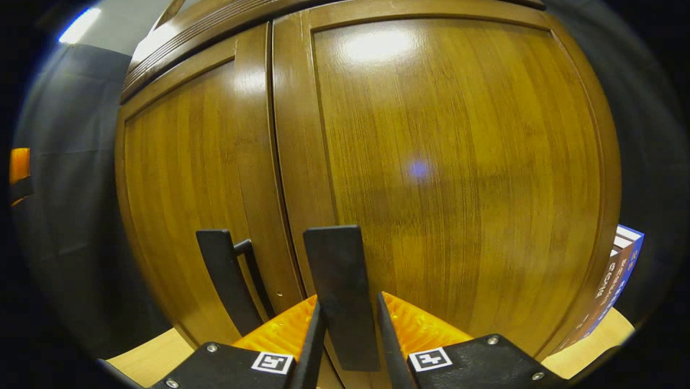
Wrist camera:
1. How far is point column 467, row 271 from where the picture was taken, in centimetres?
14.4
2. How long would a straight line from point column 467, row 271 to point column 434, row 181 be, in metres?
0.080
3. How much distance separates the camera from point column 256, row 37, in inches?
5.5
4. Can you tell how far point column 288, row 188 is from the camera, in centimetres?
15.5
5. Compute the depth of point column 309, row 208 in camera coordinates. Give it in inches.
6.1
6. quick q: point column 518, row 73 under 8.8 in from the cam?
Yes.
